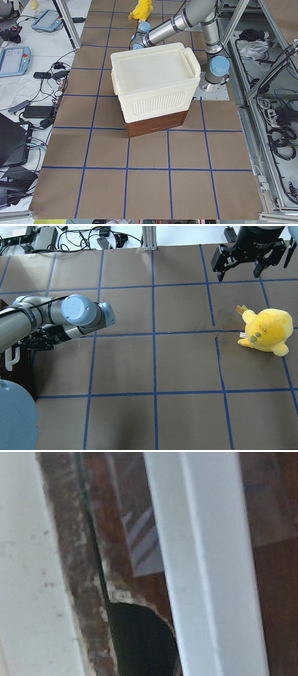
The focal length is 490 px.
In the comparison between the spot at [114, 622] and the handle at pixel [217, 603], the closer to the camera is the handle at pixel [217, 603].
Measured in 3D, the distance from the handle at pixel [217, 603] to the spot at [262, 653] is 0.8 inches.
Between the spot at [262, 653] and the spot at [175, 569], the one more in the foreground is the spot at [262, 653].
From the camera's viewpoint, the farther of the spot at [114, 667] and the spot at [217, 652] is the spot at [114, 667].
In camera coordinates, the spot at [166, 636] has a depth of 6.9 inches.
The distance between the lens and the spot at [114, 672] is 7.0 inches.
